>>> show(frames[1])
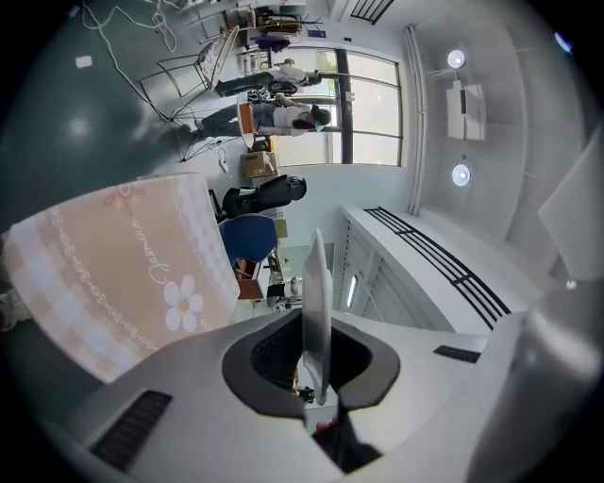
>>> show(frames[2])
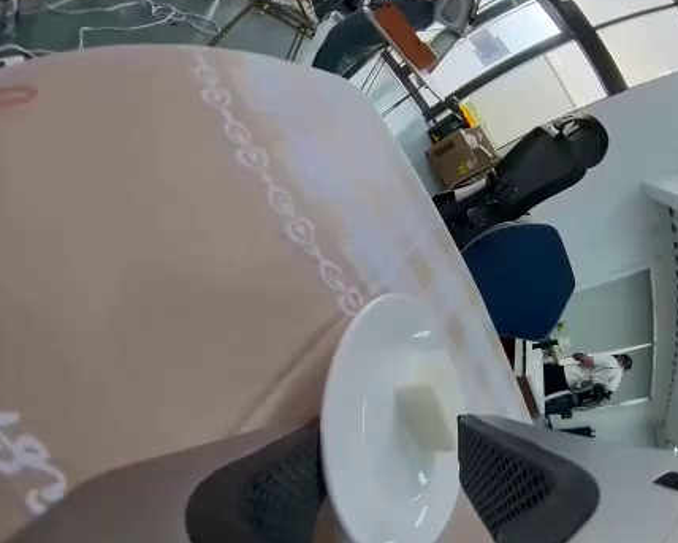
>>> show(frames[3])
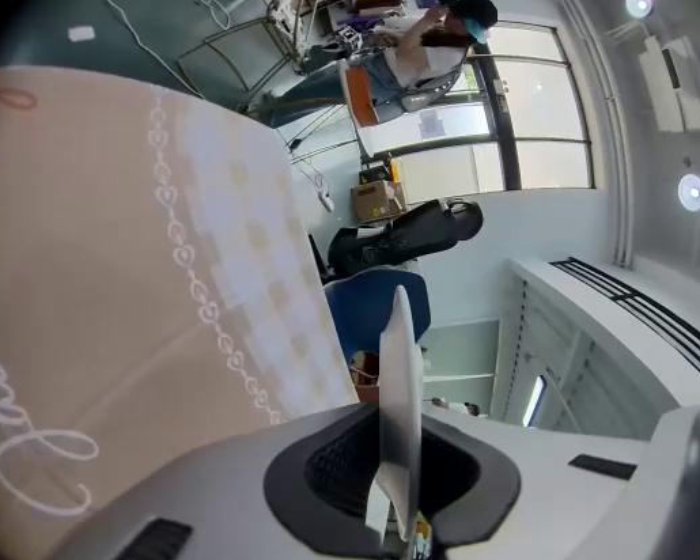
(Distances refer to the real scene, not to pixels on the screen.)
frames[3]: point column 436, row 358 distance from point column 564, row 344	2.52 m
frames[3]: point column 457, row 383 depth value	3.85 m
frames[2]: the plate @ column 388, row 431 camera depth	0.11 m
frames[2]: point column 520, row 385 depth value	0.97 m
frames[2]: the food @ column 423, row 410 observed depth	0.12 m
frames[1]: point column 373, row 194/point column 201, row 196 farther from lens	point column 373, row 194
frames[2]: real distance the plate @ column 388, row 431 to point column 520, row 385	1.39 m
